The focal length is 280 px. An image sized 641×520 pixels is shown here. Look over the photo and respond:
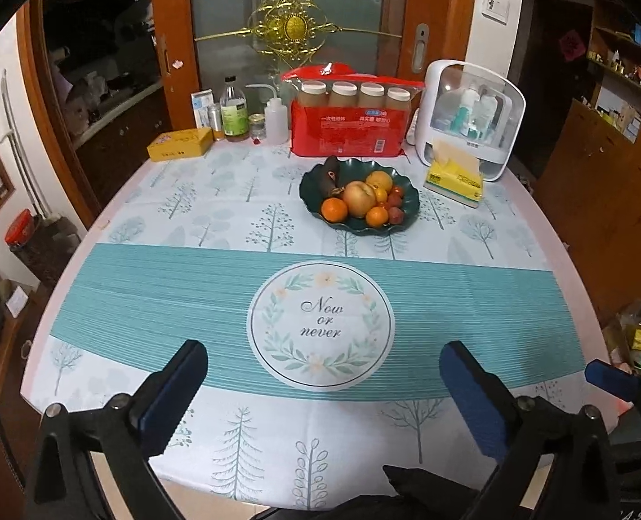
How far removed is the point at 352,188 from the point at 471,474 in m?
0.481

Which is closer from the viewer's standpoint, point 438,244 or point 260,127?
point 438,244

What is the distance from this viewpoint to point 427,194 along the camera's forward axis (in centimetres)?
58.0

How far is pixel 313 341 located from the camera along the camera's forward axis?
35.3cm

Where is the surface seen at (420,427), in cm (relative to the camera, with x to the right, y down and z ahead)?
(12.2, 20.4, 27.7)

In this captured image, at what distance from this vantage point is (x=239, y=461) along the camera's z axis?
24.5cm

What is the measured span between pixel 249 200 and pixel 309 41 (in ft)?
1.657

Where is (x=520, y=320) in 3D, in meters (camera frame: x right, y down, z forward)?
(0.339, 0.101, 0.370)

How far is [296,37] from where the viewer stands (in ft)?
1.905

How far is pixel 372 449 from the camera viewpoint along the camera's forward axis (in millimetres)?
261

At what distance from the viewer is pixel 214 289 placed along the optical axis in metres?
0.400

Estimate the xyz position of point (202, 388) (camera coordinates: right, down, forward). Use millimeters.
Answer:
(-150, 163, 301)

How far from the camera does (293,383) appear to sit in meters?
0.315

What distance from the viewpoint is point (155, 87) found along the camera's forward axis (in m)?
1.533

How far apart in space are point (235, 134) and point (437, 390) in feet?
2.535

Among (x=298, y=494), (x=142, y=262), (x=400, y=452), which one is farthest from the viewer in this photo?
(x=142, y=262)

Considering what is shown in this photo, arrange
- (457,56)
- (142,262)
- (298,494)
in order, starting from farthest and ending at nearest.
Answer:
(457,56) → (142,262) → (298,494)

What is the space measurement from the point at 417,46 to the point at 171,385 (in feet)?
2.881

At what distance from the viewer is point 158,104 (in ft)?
5.228

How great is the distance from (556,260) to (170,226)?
847 millimetres

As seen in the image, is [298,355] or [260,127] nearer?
[298,355]

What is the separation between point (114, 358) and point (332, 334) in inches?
13.03

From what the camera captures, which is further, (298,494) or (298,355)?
(298,355)
